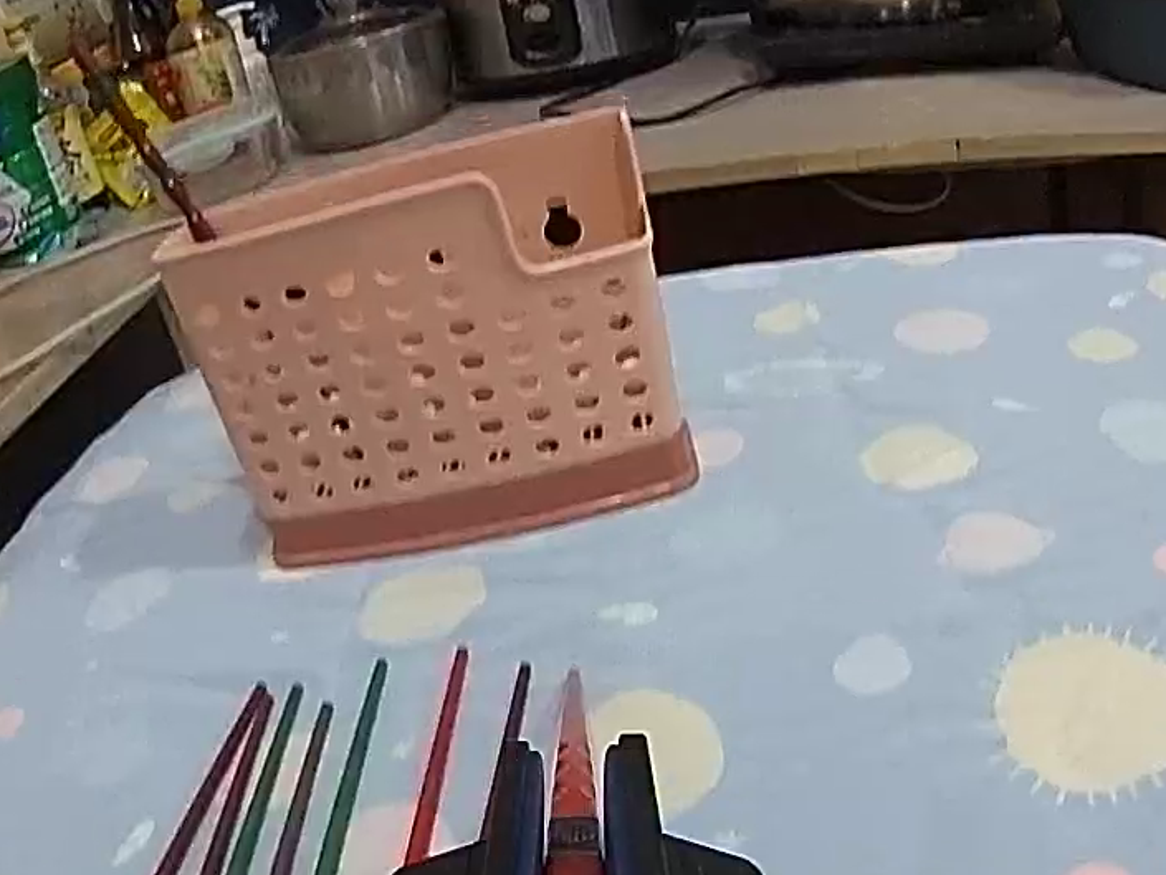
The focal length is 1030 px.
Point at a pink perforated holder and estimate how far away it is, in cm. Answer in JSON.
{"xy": [430, 389], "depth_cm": 38.5}
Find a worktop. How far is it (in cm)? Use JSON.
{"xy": [1148, 604], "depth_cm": 29.9}
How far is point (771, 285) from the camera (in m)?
0.564
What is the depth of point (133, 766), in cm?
34.7
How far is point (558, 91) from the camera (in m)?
0.965
